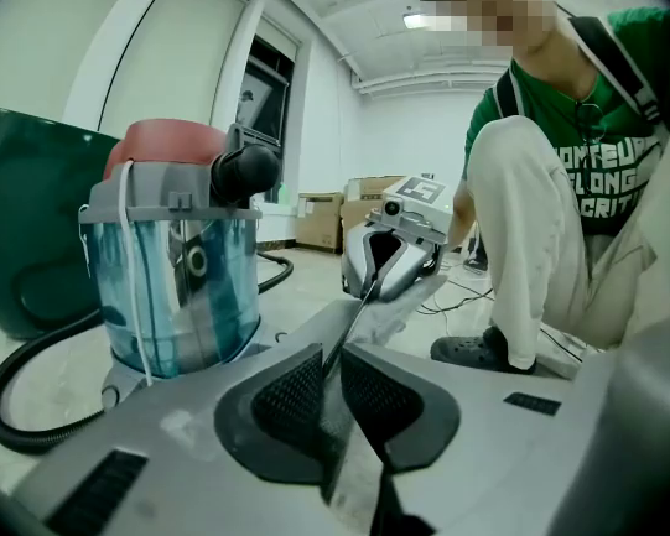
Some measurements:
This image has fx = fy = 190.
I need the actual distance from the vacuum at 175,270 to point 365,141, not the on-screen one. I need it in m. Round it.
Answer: The distance is about 3.35 m.
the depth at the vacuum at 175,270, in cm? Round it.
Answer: 18 cm, roughly.
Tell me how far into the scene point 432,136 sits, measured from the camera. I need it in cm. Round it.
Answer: Estimated at 224 cm.
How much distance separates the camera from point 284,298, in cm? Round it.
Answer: It's roughly 73 cm from the lens.
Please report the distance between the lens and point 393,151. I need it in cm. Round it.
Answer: 255 cm, roughly.
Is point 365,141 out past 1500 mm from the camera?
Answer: Yes
